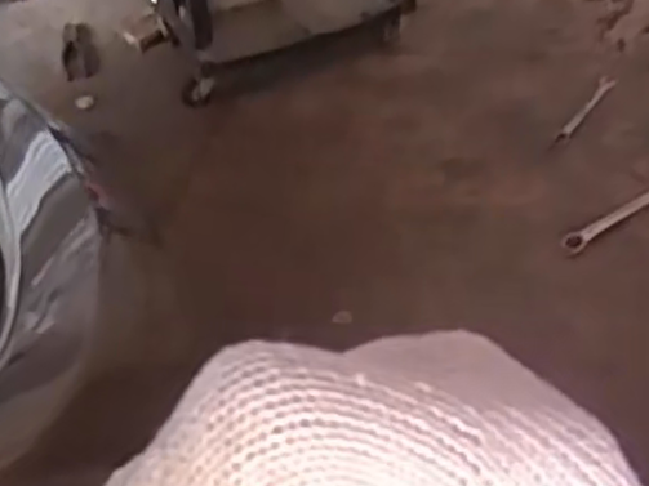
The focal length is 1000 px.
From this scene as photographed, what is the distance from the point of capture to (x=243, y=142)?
4.199 feet

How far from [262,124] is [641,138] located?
1.570 ft

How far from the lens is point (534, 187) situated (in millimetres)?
1170

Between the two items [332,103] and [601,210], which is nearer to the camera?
[601,210]

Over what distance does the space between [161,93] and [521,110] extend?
492mm

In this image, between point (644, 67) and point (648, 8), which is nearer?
point (644, 67)

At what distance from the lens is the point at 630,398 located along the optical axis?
92.0 cm

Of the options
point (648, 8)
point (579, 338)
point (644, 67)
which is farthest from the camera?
point (648, 8)

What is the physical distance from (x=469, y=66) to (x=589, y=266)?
46.9 centimetres

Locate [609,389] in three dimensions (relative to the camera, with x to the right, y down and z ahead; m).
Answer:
(0.264, 0.136, 0.932)

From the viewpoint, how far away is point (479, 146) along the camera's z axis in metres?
1.273

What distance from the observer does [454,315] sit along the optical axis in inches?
40.52

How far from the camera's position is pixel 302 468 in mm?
115

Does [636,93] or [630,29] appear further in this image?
[630,29]

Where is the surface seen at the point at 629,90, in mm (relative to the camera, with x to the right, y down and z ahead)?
(407, -204, 1352)

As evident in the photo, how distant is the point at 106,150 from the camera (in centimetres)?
125.4

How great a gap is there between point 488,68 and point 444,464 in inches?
53.34

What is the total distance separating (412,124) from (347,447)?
121.5 centimetres

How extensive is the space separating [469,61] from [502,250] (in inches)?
17.81

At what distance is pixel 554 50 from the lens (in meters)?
1.449

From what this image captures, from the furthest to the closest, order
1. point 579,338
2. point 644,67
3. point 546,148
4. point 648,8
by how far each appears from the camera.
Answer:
point 648,8
point 644,67
point 546,148
point 579,338

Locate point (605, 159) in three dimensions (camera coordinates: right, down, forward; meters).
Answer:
(0.336, -0.100, 1.205)

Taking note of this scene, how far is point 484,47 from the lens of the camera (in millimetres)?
1476
